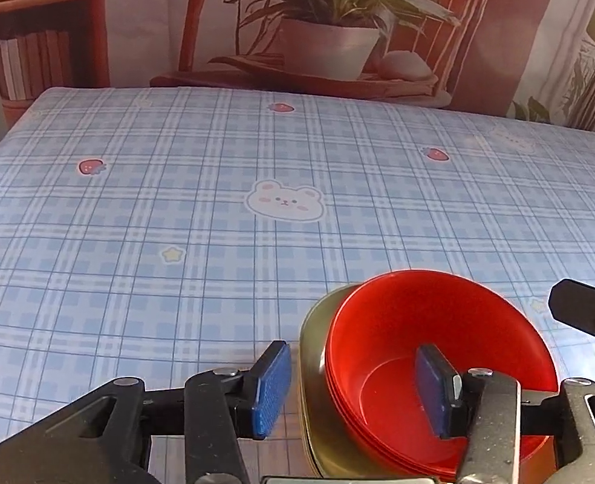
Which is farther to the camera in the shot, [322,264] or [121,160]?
[121,160]

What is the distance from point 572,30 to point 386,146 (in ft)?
1.430

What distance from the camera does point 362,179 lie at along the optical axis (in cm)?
41.6

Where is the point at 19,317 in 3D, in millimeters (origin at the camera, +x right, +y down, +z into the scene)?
(-195, 51, 269)

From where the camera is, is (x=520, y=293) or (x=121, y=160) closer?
(x=520, y=293)

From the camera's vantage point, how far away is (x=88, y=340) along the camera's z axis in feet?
0.871

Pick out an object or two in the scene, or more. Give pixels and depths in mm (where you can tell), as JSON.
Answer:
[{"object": "red bowls", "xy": [389, 385]}, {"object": "checked tablecloth", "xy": [147, 228], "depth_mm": 343}]

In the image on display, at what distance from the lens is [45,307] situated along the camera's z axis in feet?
0.911

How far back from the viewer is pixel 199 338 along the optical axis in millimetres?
279

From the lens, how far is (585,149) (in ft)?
1.746

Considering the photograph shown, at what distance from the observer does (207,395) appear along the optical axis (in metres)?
0.091

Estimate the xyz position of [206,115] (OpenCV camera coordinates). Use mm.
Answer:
(-101, -137, 475)

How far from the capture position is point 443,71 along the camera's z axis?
0.639m

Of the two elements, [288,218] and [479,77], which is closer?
[288,218]

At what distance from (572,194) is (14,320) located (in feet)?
1.796

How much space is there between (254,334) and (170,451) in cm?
9.5

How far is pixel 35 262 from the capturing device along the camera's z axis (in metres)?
0.305

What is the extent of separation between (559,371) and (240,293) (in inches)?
9.22
